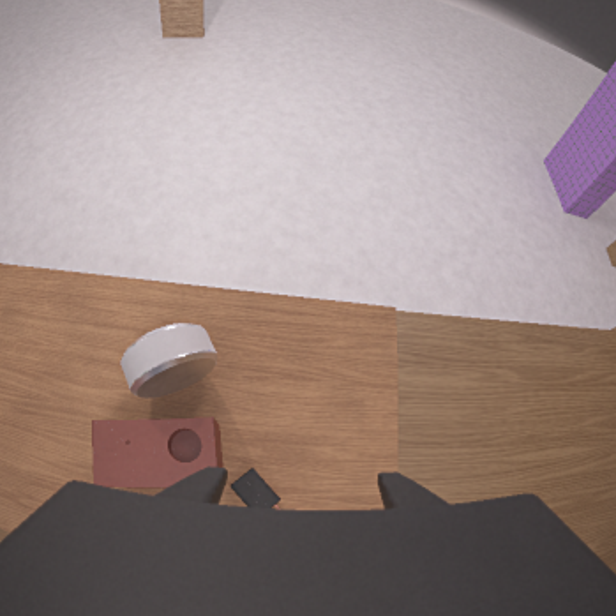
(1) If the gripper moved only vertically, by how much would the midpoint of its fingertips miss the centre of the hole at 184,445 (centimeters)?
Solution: 7.7
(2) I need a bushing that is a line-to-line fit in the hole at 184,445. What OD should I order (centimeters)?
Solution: 2.8
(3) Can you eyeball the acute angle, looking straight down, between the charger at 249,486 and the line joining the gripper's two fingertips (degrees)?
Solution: 47
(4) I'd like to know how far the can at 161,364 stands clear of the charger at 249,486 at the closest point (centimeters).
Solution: 9.7
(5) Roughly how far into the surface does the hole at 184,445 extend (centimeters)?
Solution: 1.4
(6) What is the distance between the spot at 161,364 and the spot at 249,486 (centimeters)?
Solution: 13.5
